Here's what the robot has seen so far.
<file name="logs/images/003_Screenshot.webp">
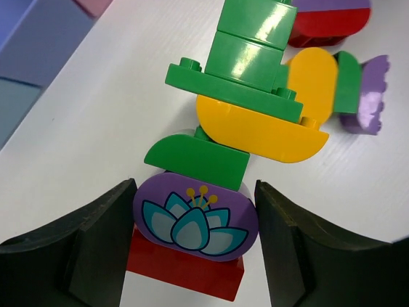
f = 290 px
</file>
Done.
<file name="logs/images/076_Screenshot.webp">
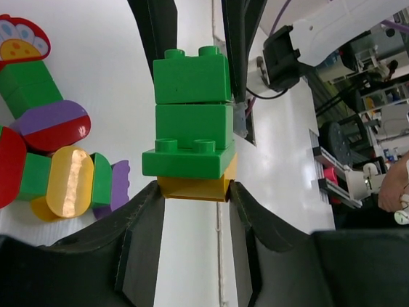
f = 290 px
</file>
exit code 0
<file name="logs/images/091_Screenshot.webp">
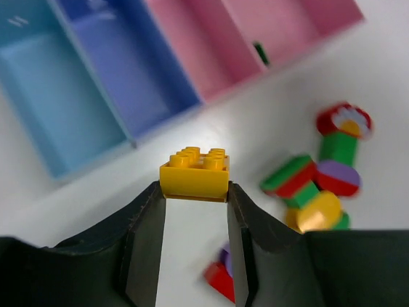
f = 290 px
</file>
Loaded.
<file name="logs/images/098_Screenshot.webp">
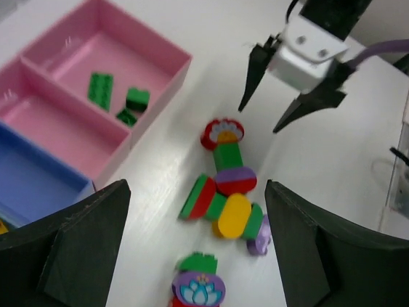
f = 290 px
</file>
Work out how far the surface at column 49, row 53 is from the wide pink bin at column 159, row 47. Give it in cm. Roughly 15.2 cm.
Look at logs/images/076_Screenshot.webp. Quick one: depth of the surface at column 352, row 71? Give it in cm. Roughly 457.4 cm.
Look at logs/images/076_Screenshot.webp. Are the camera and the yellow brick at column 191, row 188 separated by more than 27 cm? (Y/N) N.
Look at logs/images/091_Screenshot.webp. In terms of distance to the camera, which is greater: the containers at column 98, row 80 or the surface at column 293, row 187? The surface at column 293, row 187.
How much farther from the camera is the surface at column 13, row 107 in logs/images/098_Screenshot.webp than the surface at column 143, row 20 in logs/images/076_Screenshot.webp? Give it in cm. 25.5 cm.
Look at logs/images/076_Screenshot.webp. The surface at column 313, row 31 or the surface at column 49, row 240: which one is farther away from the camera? The surface at column 313, row 31.
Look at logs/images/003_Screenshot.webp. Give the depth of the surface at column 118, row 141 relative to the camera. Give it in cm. Roughly 25.4 cm.
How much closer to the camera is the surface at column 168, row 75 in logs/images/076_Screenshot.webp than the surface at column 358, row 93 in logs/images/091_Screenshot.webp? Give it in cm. 26.9 cm.
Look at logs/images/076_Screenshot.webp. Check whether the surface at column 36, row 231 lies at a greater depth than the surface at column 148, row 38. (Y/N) Y.
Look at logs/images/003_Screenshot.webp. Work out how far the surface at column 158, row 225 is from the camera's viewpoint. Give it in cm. Roughly 13.9 cm.
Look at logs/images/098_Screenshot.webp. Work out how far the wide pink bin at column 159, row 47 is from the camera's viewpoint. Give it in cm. Roughly 43.1 cm.
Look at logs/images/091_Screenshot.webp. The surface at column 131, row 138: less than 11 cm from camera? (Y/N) N.
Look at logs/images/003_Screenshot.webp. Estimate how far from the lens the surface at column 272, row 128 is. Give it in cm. Roughly 12.6 cm.
